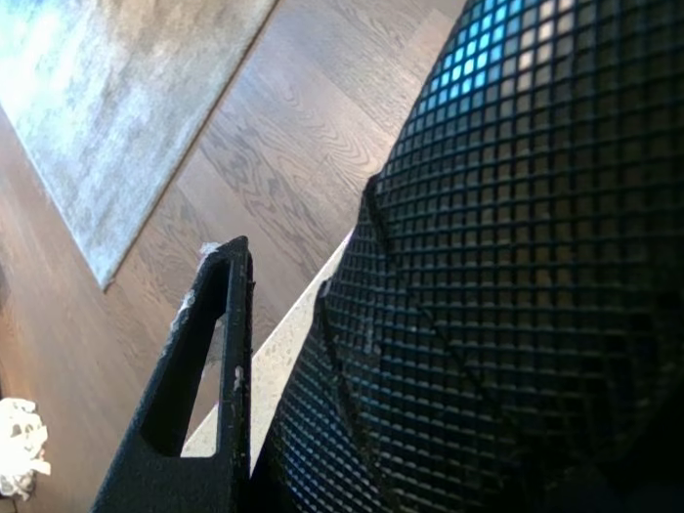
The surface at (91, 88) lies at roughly 221cm from the camera.
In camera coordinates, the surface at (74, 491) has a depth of 204cm.
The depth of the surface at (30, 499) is 221cm.
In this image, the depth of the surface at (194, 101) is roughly 186cm.
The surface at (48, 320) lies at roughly 223cm from the camera.
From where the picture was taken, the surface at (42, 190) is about 235cm away.
